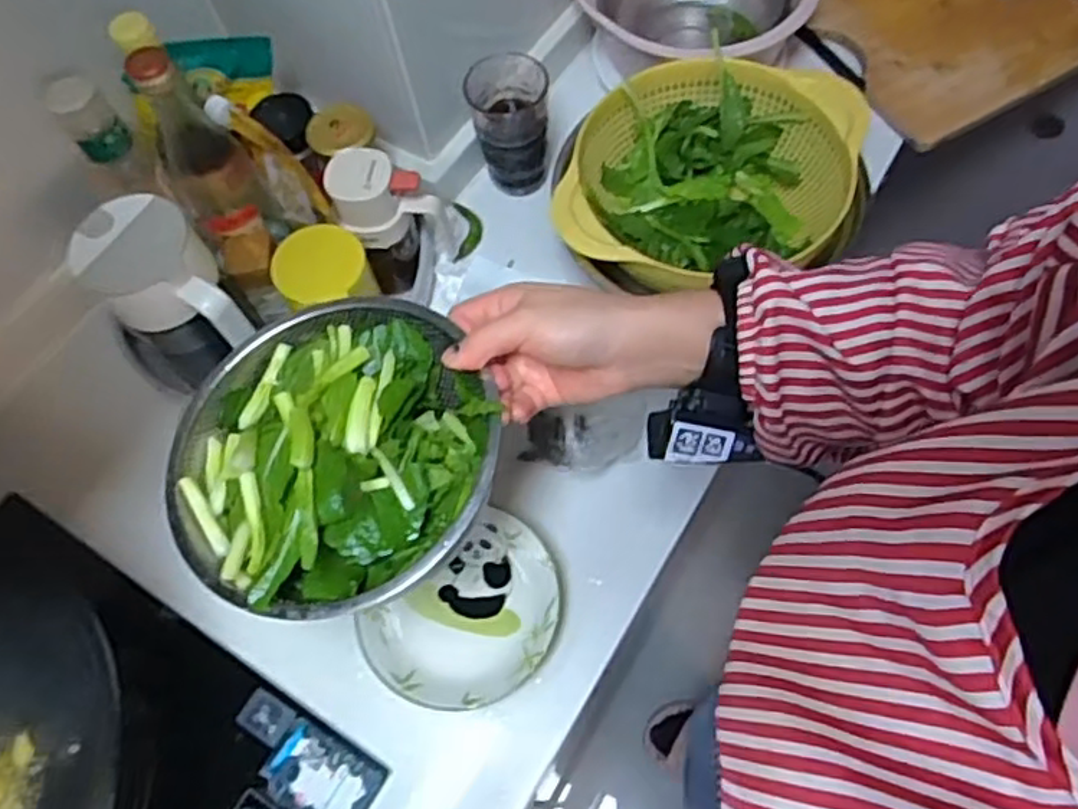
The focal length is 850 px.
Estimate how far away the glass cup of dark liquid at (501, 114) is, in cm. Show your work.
Endpoints: (510, 51), (510, 196)
Physical size ≈ 13.8 cm
Size in the image = 196 - 51 = 145 px
Distance from the camera = focal length · physical size / size in the image = 850 · 13.8 / 145 = 80.9 cm
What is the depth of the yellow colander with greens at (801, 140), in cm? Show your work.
Endpoints: (555, 182), (866, 182)
Physical size ≈ 27.8 cm
Size in the image = 866 - 555 = 311 px
Distance from the camera = focal length · physical size / size in the image = 850 · 27.8 / 311 = 76.0 cm
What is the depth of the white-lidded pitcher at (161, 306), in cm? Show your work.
Endpoints: (97, 207), (215, 367)
Physical size ≈ 15.4 cm
Size in the image = √((215 - 97)² + (367 - 207)²) = 199 px
Distance from the camera = focal length · physical size / size in the image = 850 · 15.4 / 199 = 65.8 cm
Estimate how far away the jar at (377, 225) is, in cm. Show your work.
Endpoints: (336, 153), (429, 300)
Physical size ≈ 15.2 cm
Size in the image = √((429 - 336)² + (300 - 153)²) = 174 px
Distance from the camera = focal length · physical size / size in the image = 850 · 15.2 / 174 = 74.3 cm
